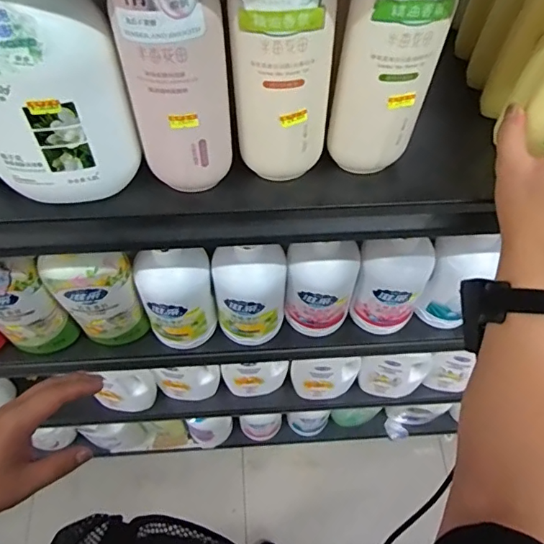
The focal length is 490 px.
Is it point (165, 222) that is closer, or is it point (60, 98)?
point (60, 98)

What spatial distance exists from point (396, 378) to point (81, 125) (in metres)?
0.777

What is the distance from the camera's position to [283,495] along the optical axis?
1.424 m

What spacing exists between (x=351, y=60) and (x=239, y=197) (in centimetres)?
15.4

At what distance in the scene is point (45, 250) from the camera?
1.537ft

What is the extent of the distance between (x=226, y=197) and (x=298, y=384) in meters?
0.631

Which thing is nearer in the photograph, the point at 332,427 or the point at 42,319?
the point at 42,319

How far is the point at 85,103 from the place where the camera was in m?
0.357

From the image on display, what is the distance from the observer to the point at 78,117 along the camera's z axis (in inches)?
14.20

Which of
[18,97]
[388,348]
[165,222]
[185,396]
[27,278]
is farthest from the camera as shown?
[185,396]

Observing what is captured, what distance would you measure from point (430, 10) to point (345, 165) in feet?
0.490

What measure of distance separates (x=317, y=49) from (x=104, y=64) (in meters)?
0.149

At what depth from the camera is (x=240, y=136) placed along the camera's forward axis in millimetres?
405

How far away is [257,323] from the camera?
0.676 meters

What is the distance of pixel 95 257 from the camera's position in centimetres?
56.1

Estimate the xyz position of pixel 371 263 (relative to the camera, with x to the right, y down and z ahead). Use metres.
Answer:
(0.131, -0.011, 0.648)

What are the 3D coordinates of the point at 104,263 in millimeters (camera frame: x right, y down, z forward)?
(-192, -10, 566)

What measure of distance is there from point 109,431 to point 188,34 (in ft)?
3.599

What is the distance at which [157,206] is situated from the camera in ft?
1.463

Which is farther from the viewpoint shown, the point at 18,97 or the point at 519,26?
the point at 519,26

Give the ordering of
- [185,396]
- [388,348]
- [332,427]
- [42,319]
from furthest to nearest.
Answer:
[332,427]
[185,396]
[388,348]
[42,319]

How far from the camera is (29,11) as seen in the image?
30.4cm

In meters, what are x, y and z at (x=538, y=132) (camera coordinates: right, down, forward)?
(0.216, -0.113, 0.400)
